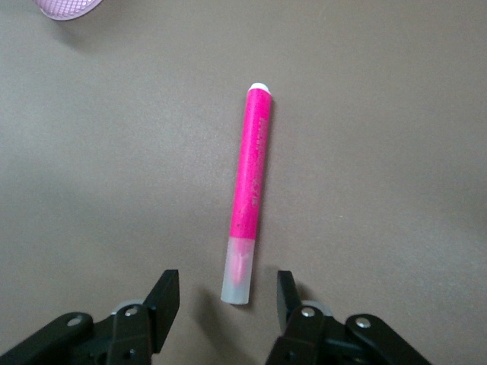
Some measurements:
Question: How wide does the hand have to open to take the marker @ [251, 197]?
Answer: 1.6 centimetres

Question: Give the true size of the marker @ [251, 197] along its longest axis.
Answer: 13.3 centimetres

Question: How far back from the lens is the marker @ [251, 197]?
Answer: 17.1 centimetres

